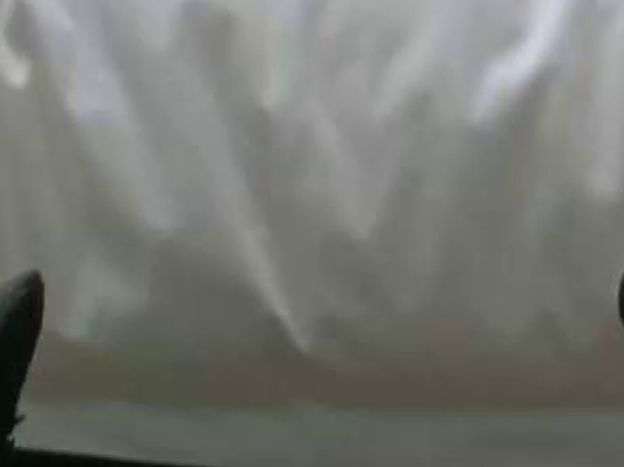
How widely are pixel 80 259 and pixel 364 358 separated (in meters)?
0.172

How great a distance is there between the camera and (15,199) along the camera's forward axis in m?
0.381

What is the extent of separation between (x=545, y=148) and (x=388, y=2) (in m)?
0.090

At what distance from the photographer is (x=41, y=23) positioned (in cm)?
36.3

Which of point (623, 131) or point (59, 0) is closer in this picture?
point (623, 131)

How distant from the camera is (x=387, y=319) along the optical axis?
35.0 cm

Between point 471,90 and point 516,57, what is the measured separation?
0.075 feet

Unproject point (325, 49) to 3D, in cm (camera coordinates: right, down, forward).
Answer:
(0.6, -6.8, 32.8)

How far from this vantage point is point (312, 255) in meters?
0.350

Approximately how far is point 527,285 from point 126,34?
0.759ft

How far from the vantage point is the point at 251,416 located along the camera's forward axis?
1.309 feet

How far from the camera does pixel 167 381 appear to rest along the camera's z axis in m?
0.399

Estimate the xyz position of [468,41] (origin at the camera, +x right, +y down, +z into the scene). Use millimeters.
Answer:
(72, -67, 315)

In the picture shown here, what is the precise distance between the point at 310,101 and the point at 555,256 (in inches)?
5.16

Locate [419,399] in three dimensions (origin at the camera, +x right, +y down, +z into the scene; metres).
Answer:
(0.060, 0.070, 0.367)

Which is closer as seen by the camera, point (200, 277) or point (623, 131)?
point (623, 131)

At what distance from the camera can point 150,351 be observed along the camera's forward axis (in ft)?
1.284

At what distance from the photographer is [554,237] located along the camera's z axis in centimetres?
31.5

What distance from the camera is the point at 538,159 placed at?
0.310 m
